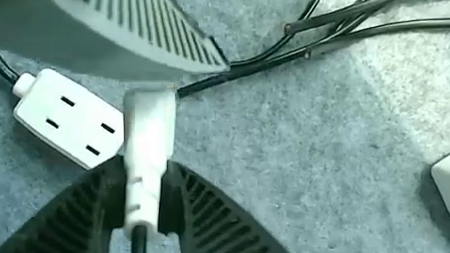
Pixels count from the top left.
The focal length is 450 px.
[request] To move the white plug at pixel (146, 141) away from the middle of the image, do I slide it right or left?
[reply] left
[request] A tray lid slides in from the camera's right side. Which is hidden last: the outlet socket at pixel (67, 114) or the white plug at pixel (146, 141)?
[reply] the outlet socket
[request] When rendering a z-buffer whose values increase with distance from the camera, which has the larger value, the white plug at pixel (146, 141) or the outlet socket at pixel (67, 114)?
[reply] the outlet socket
[request] Suppose someone stood far beyond both objects, looking straight back toward the camera. Which would be farther from them, the white plug at pixel (146, 141) or the outlet socket at pixel (67, 114)?
[reply] the white plug
